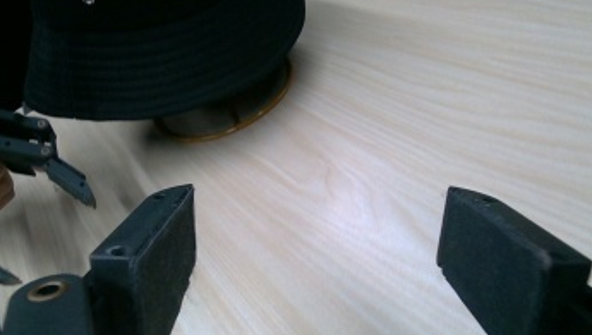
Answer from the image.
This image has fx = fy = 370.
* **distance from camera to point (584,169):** 21.9 centimeters
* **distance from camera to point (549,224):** 20.2 centimeters
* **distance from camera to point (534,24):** 31.8 centimeters
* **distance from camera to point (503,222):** 8.0 centimeters
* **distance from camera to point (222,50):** 28.9 centimeters
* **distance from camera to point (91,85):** 27.2 centimeters
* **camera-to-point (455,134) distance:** 26.2 centimeters
